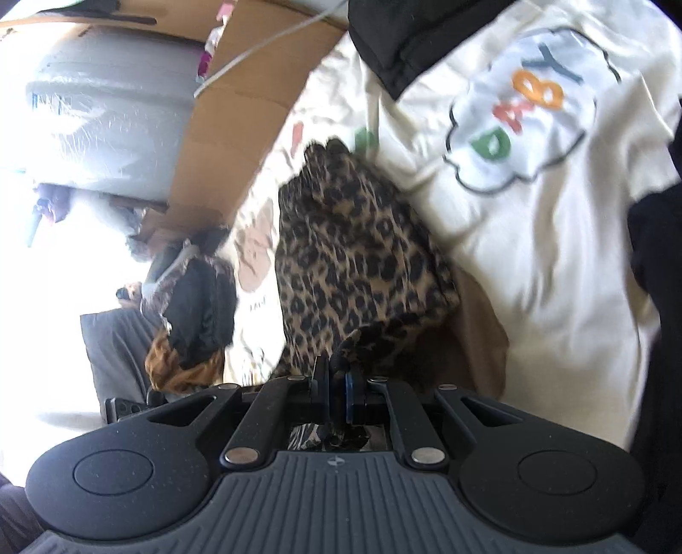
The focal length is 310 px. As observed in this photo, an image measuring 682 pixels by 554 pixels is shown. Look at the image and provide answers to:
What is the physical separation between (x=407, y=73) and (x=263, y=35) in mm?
349

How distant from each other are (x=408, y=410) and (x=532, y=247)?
15.8cm

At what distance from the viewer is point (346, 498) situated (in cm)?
4.7

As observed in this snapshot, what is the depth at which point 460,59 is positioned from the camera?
0.754ft

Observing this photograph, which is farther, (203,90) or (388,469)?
(203,90)

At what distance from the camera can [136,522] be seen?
34 mm

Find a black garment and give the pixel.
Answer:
[656,276]

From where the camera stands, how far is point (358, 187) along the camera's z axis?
316 millimetres

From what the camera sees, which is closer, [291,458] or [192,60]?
[291,458]

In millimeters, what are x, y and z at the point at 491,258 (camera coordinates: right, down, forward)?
(110, -24, 210)

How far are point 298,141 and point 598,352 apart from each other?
1.835 ft

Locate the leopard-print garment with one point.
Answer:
[353, 264]

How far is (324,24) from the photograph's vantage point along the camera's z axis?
432 millimetres

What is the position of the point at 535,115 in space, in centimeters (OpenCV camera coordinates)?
(14.3, -12.9, 17.3)

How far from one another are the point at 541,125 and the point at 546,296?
0.120m

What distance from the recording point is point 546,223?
0.559 feet

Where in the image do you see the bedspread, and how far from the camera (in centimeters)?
(532,255), 17.8 centimeters

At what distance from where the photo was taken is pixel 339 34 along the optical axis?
1.500 feet

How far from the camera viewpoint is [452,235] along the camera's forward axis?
0.795ft

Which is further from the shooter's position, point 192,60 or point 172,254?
point 172,254
